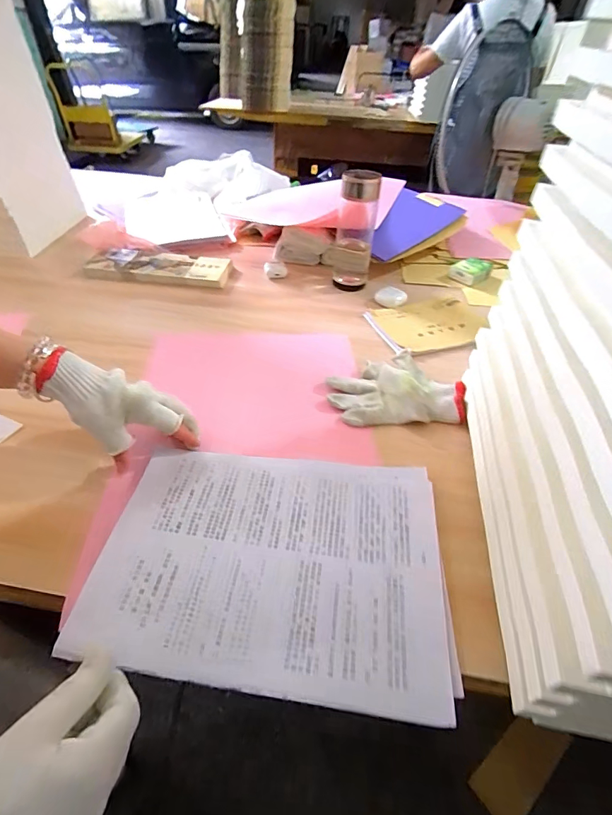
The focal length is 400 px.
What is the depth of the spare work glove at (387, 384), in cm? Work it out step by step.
Opposite edges: (326, 395), (465, 391)
True size ≈ 18.3 cm
Size in pixels = √((465 − 326)² + (395 − 391)²) = 139 px
Depth = focal length × true size ÷ size in pixels = 400 × 18.3 ÷ 139 = 52.7 cm
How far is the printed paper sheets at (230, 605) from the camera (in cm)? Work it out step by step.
Opposite edges: (56, 638), (455, 710)
True size ≈ 36.8 cm
Size in pixels = √((455 − 56)² + (710 − 638)²) = 405 px
Depth = focal length × true size ÷ size in pixels = 400 × 36.8 ÷ 405 = 36.3 cm
